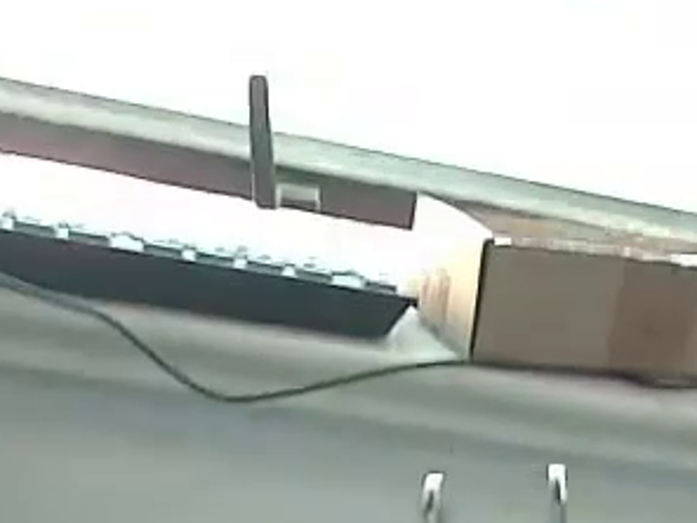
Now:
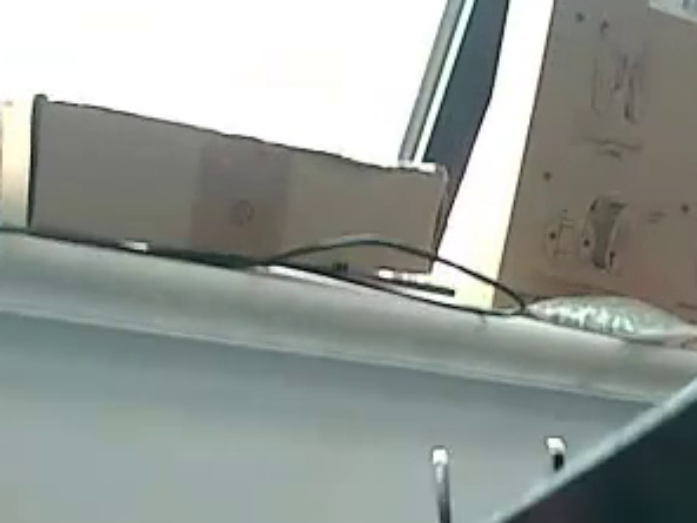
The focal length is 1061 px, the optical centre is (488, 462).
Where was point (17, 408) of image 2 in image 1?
[447, 509]
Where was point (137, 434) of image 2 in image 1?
out of view
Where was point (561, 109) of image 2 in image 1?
out of view
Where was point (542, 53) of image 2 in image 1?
out of view
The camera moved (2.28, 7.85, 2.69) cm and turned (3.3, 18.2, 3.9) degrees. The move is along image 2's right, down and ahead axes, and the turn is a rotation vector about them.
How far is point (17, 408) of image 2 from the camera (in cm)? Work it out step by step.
Same point in image 1: (447, 509)
Lens distortion: small
Without the rotation = (447, 509) rotated by (-3.3, -18.2, -3.9) degrees = (98, 591)
Parallax in y = 591 - 408 = 183 px
Pixels from centre = 591 - 462 = 129 px
Depth = (focal length · move down - pixels from centre · move ahead) / parallax = (1061 · 7.85 - 129 · 2.69) / 183 = (8328.85 - 347.01) / 183 = 7981.84 / 183 = 43.6 cm
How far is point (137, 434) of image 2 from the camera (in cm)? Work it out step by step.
Same point in image 1: out of view, so can't triangulate
Estimated depth ≈ 45.8 cm
